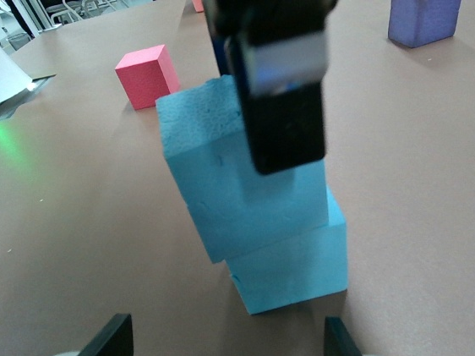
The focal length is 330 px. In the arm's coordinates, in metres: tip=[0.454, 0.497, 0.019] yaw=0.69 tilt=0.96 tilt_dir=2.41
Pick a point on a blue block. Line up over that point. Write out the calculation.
Blue block: at (421, 23)
Where the gripper would land: (245, 348)
Gap right in the picture ~ 0.229 m
Gap up in the picture ~ 0.367 m
Picture right, in the arm's axes = (cos(yaw), sin(yaw)) = (cos(0.69), sin(0.69)) = (0.771, 0.637)
Picture up, in the arm's axes = (-sin(yaw), cos(yaw)) = (-0.637, 0.771)
Move = gap right * picture right + gap up * picture up = 0.229 * (0.771, 0.637) + 0.367 * (-0.637, 0.771) = (-0.057, 0.429) m
Target = tip + move = (0.454, 0.497) + (-0.057, 0.429) = (0.397, 0.926) m
Distance to move = sqrt((-0.057)**2 + 0.429**2) = 0.433 m
Already lined up (within 0.02 m)? 0.433 >= 0.02, so no
